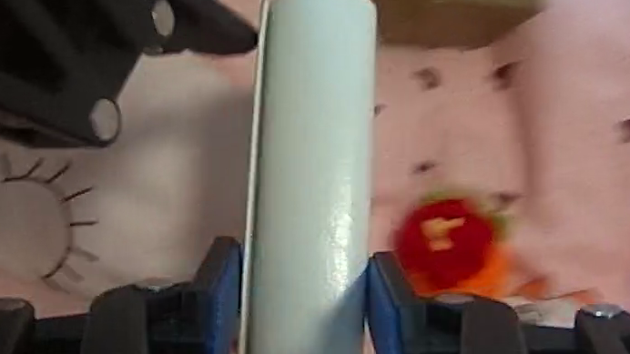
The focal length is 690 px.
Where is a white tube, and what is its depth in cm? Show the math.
Pixel: (312, 178)
Edge pixels: (247, 210), (369, 214)
Span in the image = √((369 - 247)² + (214 - 210)²) = 122 px
Real span ≈ 2.5 cm
Depth = focal length · real span / span in the image = 690 · 2.5 / 122 = 14.1 cm
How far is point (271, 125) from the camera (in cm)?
14.5
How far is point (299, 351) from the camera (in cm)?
12.7
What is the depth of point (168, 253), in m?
0.24
